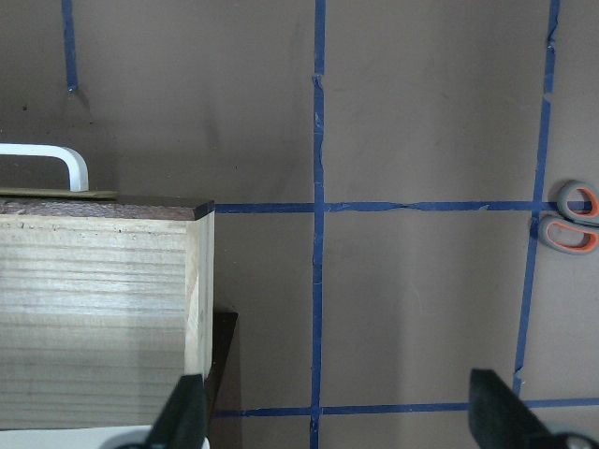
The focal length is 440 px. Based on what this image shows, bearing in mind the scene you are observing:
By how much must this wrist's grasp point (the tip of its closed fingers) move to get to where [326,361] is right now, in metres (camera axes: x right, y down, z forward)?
(0.016, 0.098, 0.335)

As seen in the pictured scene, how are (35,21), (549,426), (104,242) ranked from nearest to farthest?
(104,242) < (35,21) < (549,426)

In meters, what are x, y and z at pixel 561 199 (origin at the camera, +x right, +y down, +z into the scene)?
(0.279, -0.027, 0.467)

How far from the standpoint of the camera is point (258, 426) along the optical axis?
506mm

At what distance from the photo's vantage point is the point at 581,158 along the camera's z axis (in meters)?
0.467

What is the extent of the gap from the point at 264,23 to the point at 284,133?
0.349 ft

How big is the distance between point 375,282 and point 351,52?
242mm

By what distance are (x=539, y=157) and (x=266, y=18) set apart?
0.319 metres

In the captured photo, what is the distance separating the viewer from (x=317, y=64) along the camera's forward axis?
0.435 m

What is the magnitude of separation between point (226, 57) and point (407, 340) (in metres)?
0.361

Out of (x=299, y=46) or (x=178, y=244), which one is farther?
(x=299, y=46)

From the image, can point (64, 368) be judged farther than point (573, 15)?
No

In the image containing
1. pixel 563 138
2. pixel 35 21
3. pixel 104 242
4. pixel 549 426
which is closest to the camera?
pixel 104 242

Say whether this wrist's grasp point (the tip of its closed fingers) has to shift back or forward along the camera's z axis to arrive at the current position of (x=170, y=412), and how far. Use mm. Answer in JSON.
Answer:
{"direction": "back", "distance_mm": 42}

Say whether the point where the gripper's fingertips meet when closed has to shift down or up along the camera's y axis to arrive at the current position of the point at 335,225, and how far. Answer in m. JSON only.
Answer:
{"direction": "up", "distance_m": 0.056}

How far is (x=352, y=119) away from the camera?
44.7 centimetres

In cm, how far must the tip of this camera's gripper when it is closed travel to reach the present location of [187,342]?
16.6

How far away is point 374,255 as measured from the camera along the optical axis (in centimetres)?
47.5

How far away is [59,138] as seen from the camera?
1.431 feet

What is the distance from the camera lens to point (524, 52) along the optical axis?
44.3cm

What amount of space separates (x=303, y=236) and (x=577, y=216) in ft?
0.977

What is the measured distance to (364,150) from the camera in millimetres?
453

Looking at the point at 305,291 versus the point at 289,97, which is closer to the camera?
the point at 289,97

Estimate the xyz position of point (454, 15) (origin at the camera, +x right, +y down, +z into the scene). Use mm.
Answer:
(152, -209, 433)

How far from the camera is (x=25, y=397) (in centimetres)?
35.1

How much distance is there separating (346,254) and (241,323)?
13.8 centimetres

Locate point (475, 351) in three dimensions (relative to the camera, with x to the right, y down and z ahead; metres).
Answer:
(0.202, 0.146, 0.503)
